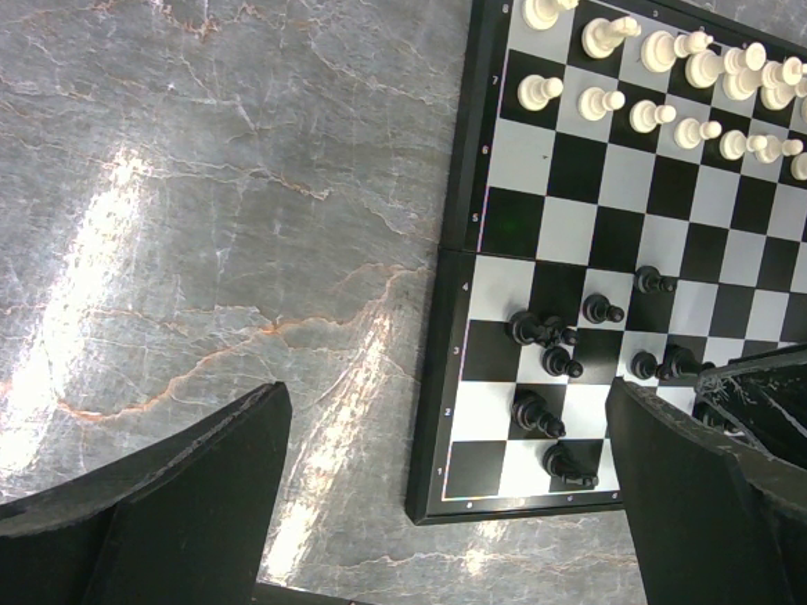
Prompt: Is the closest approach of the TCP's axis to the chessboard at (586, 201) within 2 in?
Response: nope

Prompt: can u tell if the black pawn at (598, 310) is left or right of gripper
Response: For alignment with the black pawn at (598, 310), the direction of travel is right.

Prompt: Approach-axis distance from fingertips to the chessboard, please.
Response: Along where the gripper points, the separation between its tips and the chessboard is 6.4 in.

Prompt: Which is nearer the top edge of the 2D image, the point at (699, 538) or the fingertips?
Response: The fingertips are nearer the top of the 2D image than the point at (699, 538).

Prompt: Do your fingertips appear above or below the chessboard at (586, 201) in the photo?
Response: In the photo, the fingertips are below the chessboard at (586, 201).

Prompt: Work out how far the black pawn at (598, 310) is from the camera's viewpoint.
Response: The camera is separated from the black pawn at (598, 310) by 12.6 in.

